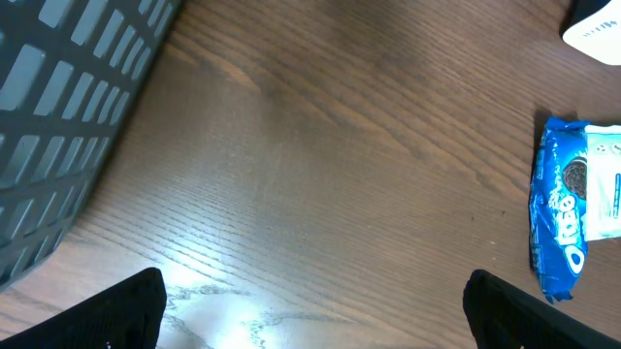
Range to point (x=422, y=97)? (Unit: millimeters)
around 321 millimeters

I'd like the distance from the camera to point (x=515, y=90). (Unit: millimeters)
around 343 millimeters

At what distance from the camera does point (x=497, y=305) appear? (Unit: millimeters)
around 81 millimeters

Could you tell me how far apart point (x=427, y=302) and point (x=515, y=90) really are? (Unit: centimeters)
around 25.1 centimeters

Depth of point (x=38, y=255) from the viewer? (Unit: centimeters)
around 22.5 centimeters

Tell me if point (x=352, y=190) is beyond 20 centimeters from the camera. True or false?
true

